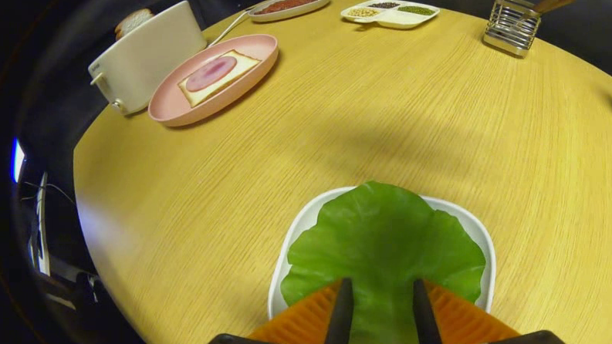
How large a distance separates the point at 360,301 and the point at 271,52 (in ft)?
1.077

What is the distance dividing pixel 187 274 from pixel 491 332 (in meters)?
0.231

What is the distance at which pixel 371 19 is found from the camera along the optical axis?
34.6 centimetres

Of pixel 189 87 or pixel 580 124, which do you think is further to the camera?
pixel 189 87

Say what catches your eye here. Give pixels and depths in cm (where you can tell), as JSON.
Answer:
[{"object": "pink plate", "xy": [167, 108]}, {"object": "bread", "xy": [236, 69], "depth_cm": 30.9}, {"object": "leafy greens", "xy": [380, 237], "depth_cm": 14.4}, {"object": "white tray", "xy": [480, 237], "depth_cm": 13.1}, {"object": "toaster", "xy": [143, 56]}]

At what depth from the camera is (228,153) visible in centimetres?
26.3

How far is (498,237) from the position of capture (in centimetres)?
13.0

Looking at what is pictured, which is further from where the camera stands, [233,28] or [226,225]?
[233,28]

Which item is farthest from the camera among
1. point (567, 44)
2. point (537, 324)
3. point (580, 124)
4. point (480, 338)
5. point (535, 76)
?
point (567, 44)

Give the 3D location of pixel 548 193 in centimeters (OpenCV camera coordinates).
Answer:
(18.7, 1.7, 13.1)

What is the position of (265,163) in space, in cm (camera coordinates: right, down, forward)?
(-3.9, -1.0, 23.8)

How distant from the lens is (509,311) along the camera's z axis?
0.320 ft

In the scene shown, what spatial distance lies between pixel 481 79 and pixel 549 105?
0.090 meters

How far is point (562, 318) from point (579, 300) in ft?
0.072

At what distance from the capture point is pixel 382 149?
0.682 ft

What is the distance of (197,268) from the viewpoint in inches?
7.76

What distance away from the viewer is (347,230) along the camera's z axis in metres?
0.153

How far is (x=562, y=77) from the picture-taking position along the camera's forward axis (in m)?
0.192
